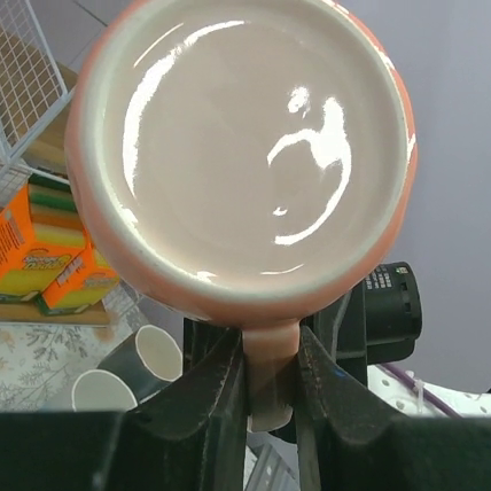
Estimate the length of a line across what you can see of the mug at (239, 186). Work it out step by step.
Physical span ≈ 8.1 cm
Opposite edges: (128, 281), (389, 60)
Span in the image = √((389 - 128)² + (281 - 60)²) = 342 px
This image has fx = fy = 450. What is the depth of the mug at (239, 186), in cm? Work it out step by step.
Distance = focal length × physical span / span in the image = 450 × 8.1 / 342 = 10.7 cm
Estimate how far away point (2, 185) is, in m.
0.683
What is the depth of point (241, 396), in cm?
9.1
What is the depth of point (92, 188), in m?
0.094
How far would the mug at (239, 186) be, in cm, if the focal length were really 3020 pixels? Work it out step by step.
Distance = focal length × physical span / span in the image = 3020 × 8.1 / 342 = 71.5 cm
